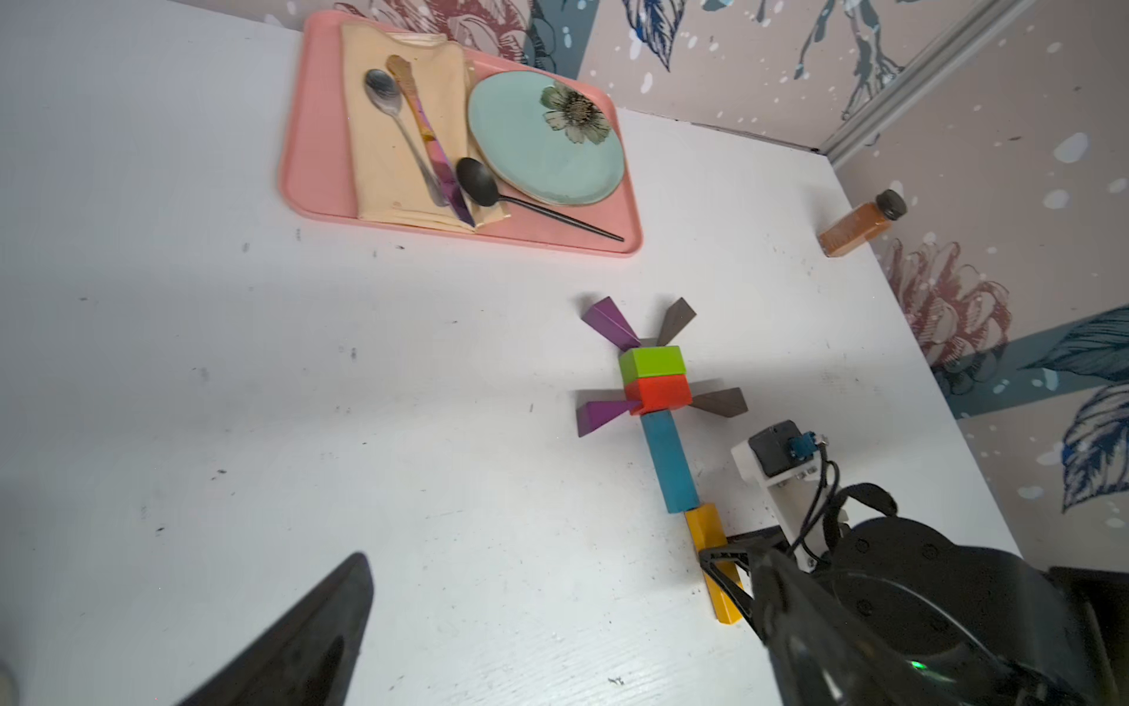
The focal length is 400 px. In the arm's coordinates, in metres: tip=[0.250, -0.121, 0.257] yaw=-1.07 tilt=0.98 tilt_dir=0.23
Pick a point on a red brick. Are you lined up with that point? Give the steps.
Red brick: pixel (661, 394)
Spot straight below the gripper: (443, 559)
Gap right in the image ≈ 0.191 m
Gap up in the image ≈ 0.136 m
Image right, in the arm's axes = (cos(yaw), sin(yaw)) = (cos(-1.07), sin(-1.07)) = (0.480, -0.877)
Image up, in the arm's axes = (-sin(yaw), cos(yaw)) = (0.877, 0.480)
Move = gap right × image right + gap up × image up = 0.191 × (0.480, -0.877) + 0.136 × (0.877, 0.480) = (0.211, -0.102) m
Target = tip + move = (0.250, -0.121) + (0.211, -0.102) = (0.461, -0.223) m
Distance to move = √(0.211² + (-0.102)²) = 0.234 m
Lined up (within 0.02 m)? 0.234 ≥ 0.02, so no
